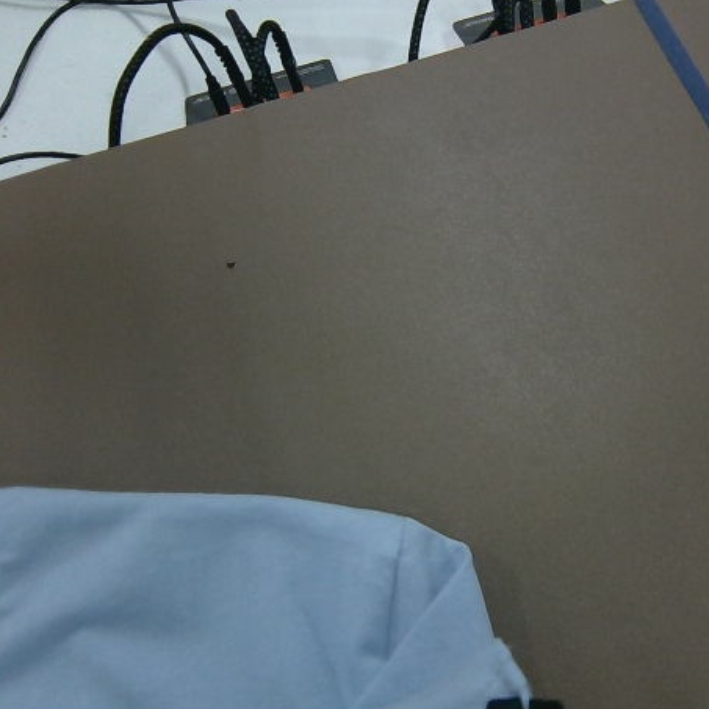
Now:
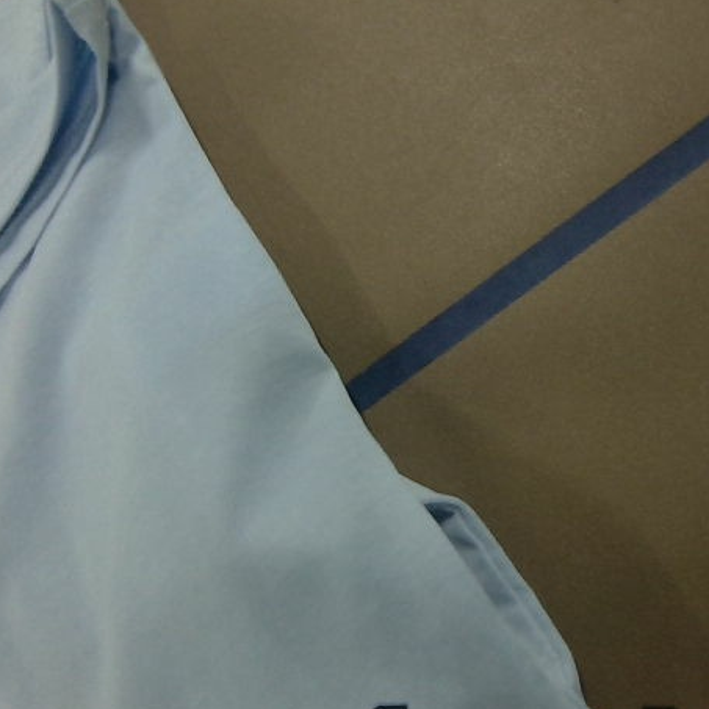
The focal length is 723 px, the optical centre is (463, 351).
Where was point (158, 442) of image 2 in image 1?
out of view
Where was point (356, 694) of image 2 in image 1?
out of view
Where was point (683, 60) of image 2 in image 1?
out of view
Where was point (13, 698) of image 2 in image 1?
out of view
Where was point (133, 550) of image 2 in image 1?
out of view
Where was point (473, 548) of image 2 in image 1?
out of view
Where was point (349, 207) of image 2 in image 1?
out of view
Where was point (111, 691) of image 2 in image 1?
out of view
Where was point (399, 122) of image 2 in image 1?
out of view
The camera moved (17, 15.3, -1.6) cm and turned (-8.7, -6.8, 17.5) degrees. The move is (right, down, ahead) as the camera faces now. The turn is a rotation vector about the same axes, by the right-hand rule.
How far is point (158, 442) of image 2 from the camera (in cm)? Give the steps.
Match in image 1: out of view, so can't triangulate
Depth by eye ≈ 21.2 cm
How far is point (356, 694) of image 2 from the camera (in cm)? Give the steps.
Match in image 1: out of view, so can't triangulate
Depth by eye ≈ 18.3 cm
